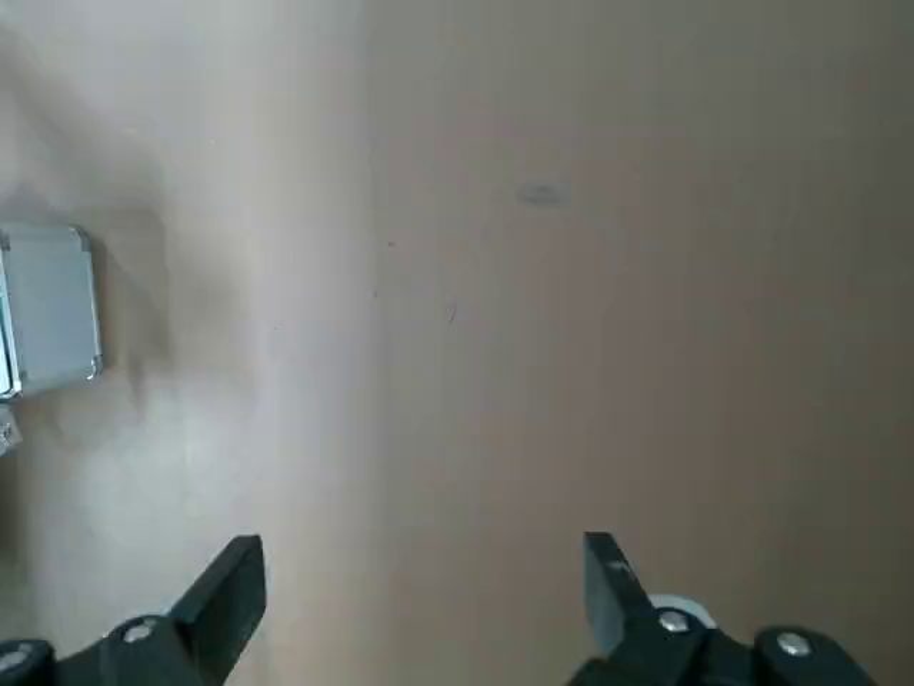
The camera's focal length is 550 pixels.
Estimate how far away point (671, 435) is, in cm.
59.0
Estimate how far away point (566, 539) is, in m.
0.61
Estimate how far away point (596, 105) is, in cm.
54.5
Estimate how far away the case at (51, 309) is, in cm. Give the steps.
Real size ≈ 15.8 cm
Opposite edges: (51, 226), (51, 388)
Size in pixels = 388 − 226 = 162 px
Depth = focal length × real size / size in pixels = 550 × 15.8 / 162 = 53.6 cm
